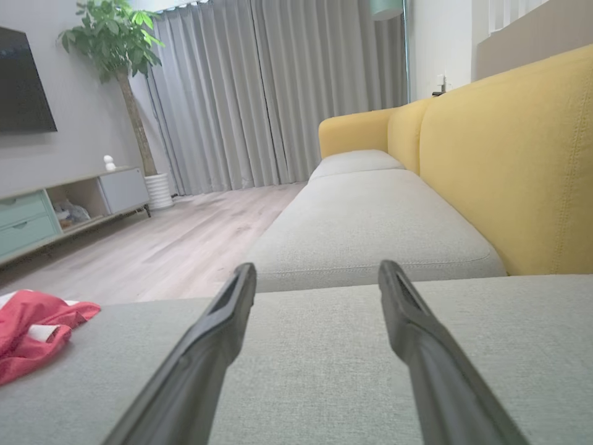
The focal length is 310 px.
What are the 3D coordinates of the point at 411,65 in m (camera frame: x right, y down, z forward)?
(1.118, -1.514, 2.994)

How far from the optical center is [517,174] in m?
0.575

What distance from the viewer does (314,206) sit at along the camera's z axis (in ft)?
3.098

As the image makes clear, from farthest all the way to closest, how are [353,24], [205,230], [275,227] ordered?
[353,24] > [205,230] > [275,227]

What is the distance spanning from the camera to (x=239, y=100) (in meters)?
3.672

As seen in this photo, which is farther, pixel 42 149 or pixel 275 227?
pixel 42 149

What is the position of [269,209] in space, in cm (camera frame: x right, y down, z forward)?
(-22.9, -10.2, 260.6)

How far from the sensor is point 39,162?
2.426m

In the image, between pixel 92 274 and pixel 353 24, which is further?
pixel 353 24

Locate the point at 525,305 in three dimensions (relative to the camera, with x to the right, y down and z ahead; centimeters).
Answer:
(26.3, 9.4, 32.4)

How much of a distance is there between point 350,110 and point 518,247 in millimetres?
3189

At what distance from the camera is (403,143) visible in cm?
183.1

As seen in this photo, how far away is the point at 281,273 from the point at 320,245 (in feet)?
0.340

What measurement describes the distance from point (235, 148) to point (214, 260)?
2454 mm

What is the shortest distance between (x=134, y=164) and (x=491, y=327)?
3.743m

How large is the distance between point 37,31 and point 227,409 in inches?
135.93

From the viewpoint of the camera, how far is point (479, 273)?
541 mm

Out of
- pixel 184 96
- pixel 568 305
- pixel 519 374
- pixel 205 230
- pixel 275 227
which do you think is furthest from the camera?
pixel 184 96

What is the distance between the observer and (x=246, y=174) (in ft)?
12.801

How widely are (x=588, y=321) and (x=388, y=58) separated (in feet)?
11.691

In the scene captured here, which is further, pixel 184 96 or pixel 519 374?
pixel 184 96

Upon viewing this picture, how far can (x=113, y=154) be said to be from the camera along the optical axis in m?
3.151

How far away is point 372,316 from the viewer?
0.342m
